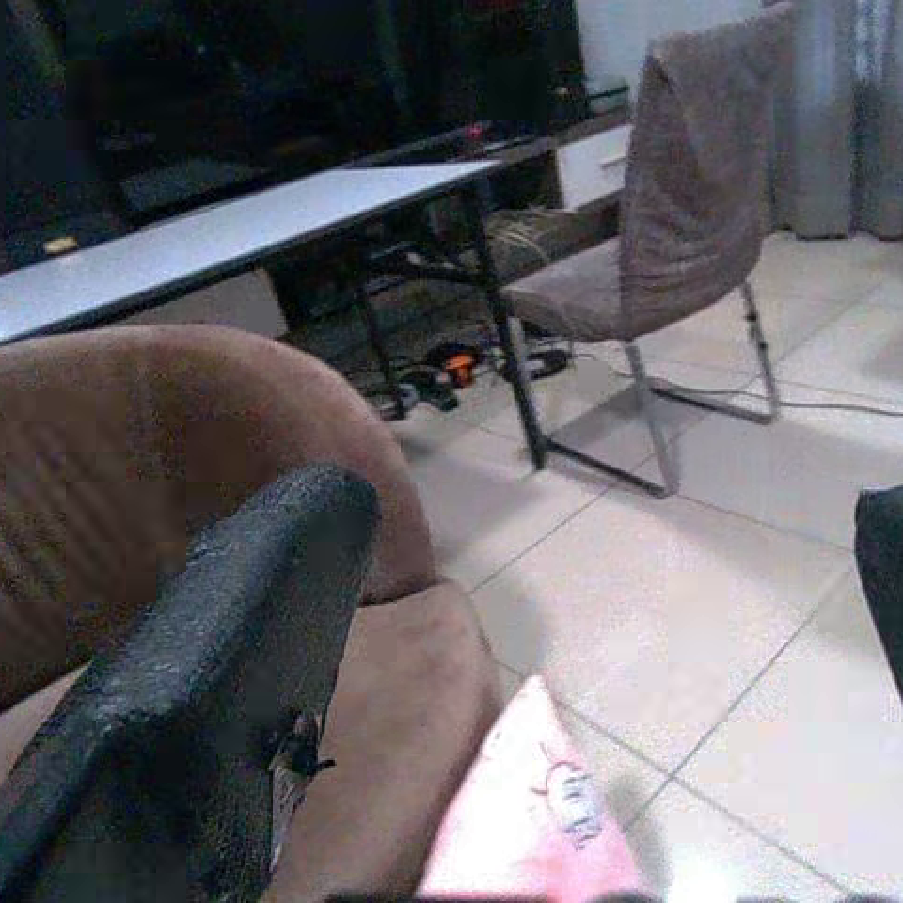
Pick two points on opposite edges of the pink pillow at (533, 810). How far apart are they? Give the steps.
True size ≈ 17.2 cm
Endpoints: (427, 866), (593, 779)
Apparent size = √((593 − 427)² + (866 − 779)²) = 187 px
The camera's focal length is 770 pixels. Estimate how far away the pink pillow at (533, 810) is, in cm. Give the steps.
Depth = focal length × true size ÷ apparent size = 770 × 17.2 ÷ 187 = 70.8 cm
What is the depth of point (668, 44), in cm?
112.3
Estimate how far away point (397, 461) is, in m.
0.88
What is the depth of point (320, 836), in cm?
63.6
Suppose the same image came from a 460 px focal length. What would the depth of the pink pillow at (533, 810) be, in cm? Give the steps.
Depth = focal length × true size ÷ apparent size = 460 × 17.2 ÷ 187 = 42.3 cm
